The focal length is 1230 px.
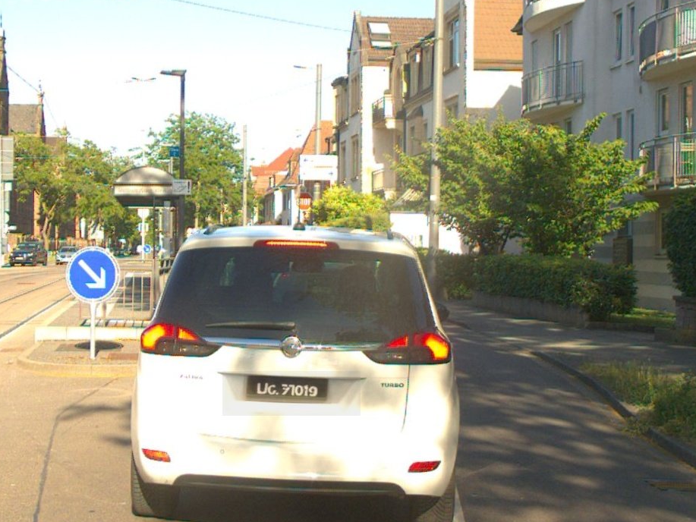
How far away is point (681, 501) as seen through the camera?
318 inches

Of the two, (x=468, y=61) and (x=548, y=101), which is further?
(x=468, y=61)

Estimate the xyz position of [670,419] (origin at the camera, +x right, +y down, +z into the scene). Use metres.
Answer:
(2.83, 1.33, 11.15)

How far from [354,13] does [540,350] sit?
2065 inches

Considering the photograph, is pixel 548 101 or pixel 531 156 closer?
pixel 531 156

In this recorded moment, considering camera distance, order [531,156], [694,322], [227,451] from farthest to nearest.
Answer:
1. [531,156]
2. [694,322]
3. [227,451]

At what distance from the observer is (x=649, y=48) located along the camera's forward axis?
29.4m

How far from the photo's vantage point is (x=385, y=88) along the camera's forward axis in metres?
67.5

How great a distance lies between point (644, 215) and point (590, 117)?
4.82m

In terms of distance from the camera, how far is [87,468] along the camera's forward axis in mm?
8261

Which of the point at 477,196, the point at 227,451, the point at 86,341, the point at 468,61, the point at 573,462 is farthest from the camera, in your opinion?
the point at 468,61

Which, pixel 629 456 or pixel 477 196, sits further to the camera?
pixel 477 196

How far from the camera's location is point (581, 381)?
15.4 metres

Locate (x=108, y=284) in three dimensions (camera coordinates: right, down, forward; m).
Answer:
(-2.93, 0.28, 14.83)

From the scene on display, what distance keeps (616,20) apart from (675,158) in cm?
834

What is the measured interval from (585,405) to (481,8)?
39.4 meters

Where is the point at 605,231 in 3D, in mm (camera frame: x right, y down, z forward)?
(6030, -661, 29514)

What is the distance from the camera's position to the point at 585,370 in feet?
51.4

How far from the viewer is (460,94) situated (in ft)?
169

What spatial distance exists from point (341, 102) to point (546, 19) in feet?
122

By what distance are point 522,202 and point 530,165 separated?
109 centimetres

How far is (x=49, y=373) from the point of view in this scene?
14.2 m

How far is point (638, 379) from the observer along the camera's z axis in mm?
13882
